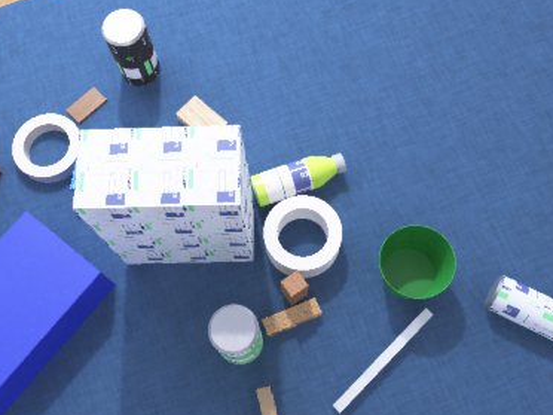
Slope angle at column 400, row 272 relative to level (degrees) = 0 deg
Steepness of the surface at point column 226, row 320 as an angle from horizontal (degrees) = 0 deg
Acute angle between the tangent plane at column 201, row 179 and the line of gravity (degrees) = 90 deg
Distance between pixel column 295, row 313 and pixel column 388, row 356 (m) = 0.147 meters
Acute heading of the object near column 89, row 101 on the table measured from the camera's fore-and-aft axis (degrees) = 50 deg
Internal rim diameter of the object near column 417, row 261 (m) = 0.103 meters
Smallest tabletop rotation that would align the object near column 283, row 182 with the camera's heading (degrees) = 75 deg
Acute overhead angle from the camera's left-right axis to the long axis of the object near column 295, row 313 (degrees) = 23 deg
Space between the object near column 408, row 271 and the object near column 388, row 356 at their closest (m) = 0.016 meters
